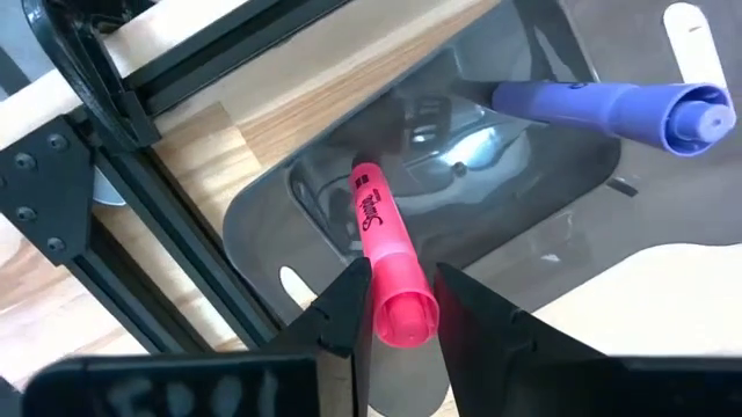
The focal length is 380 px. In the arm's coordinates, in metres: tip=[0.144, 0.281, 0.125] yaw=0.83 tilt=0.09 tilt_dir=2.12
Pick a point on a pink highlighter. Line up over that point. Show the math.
Pink highlighter: pixel (406, 305)
Going straight down, the gripper lands at: (409, 277)
Offset right in the picture ≈ -0.003 m
Offset up in the picture ≈ -0.001 m
Picture right, in the arm's axes = (cos(yaw), sin(yaw)) = (cos(0.83), sin(0.83)) = (0.675, 0.738)
Picture up, in the arm's axes = (-sin(yaw), cos(yaw)) = (-0.738, 0.675)
Move = offset right · picture right + offset up · picture up = -0.003 · (0.675, 0.738) + (-0.001) · (-0.738, 0.675) = (-0.001, -0.003) m
New position = tip + move = (0.144, 0.281) + (-0.001, -0.003) = (0.143, 0.278) m
Length of the move = √((-0.001)² + (-0.003)²) = 0.003 m
Lined up to begin with (within 0.02 m)? 0.003 < 0.02, so yes
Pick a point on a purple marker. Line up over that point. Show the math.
Purple marker: pixel (674, 116)
Going straight down, the gripper lands at: (409, 277)
Offset right in the picture ≈ 0.067 m
Offset up in the picture ≈ 0.045 m
Picture right, in the arm's axes = (cos(yaw), sin(yaw)) = (cos(0.83), sin(0.83)) = (0.675, 0.738)
Picture up, in the arm's axes = (-sin(yaw), cos(yaw)) = (-0.738, 0.675)
Move = offset right · picture right + offset up · picture up = 0.067 · (0.675, 0.738) + 0.045 · (-0.738, 0.675) = (0.012, 0.080) m
New position = tip + move = (0.144, 0.281) + (0.012, 0.080) = (0.156, 0.361) m
Length of the move = √(0.012² + 0.080²) = 0.081 m
Lined up to begin with (within 0.02 m)? 0.081 ≥ 0.02, so no
